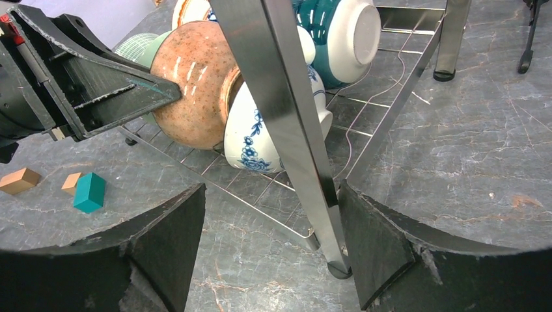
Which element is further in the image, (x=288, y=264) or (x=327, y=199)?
(x=288, y=264)

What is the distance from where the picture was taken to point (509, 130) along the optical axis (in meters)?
0.274

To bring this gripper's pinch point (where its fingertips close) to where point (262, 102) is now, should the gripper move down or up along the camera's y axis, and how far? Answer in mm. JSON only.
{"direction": "up", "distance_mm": 35}

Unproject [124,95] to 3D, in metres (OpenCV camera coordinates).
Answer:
(-0.124, -0.051, 0.230)

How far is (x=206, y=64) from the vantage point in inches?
9.33

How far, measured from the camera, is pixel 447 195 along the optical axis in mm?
257

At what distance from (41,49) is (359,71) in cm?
27.0

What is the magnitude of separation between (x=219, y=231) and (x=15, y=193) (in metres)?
0.415

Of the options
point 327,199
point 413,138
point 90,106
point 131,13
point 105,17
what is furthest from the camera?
point 131,13

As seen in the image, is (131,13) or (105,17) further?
(131,13)

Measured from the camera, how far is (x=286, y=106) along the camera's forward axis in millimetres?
91

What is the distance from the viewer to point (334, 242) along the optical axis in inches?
7.26

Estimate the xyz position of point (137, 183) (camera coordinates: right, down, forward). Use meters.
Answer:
(-0.194, 0.038, 0.397)

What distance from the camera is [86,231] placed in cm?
37.4

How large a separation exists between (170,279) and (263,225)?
8.04 inches

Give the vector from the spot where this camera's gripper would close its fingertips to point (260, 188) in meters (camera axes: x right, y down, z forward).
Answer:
(-0.014, 0.020, 0.176)

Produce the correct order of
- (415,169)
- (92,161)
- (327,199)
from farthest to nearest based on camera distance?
1. (92,161)
2. (415,169)
3. (327,199)

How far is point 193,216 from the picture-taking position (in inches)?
4.85

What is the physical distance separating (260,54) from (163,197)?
32.9 cm

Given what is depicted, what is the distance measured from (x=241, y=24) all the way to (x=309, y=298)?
0.235 m

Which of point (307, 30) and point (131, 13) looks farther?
point (131, 13)

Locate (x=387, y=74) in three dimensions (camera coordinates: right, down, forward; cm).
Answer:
(14.9, -10.9, 36.9)

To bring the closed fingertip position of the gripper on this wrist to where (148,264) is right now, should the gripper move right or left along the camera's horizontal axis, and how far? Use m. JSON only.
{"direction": "left", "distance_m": 0.035}

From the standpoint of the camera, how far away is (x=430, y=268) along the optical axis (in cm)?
6.2

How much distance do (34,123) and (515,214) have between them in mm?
408

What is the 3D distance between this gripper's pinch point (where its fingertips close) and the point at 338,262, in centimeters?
11.1

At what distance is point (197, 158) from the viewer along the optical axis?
388mm
